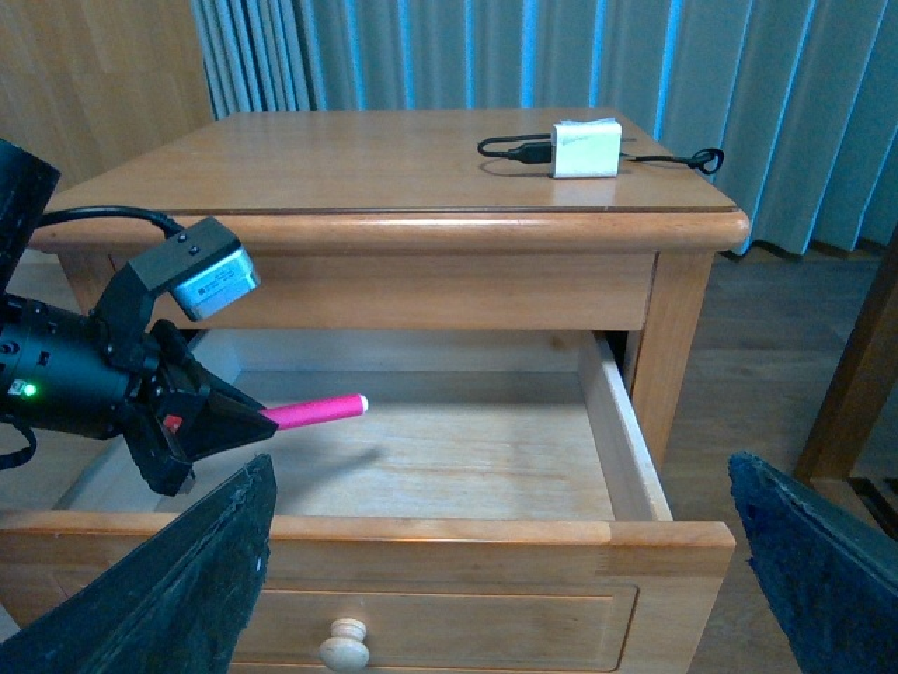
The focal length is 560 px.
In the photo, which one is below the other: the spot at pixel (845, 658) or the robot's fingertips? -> the spot at pixel (845, 658)
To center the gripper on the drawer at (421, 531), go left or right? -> left
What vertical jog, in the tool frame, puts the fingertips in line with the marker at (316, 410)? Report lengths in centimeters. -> 15.0 centimeters down
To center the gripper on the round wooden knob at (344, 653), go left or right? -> left
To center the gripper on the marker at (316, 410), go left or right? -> left
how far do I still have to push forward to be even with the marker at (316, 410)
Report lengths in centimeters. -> 21.7 centimeters
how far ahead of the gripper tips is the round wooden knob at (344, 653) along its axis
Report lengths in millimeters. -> 85 millimeters
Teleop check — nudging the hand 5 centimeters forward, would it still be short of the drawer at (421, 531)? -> yes
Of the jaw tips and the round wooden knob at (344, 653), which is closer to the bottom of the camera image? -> the round wooden knob at (344, 653)
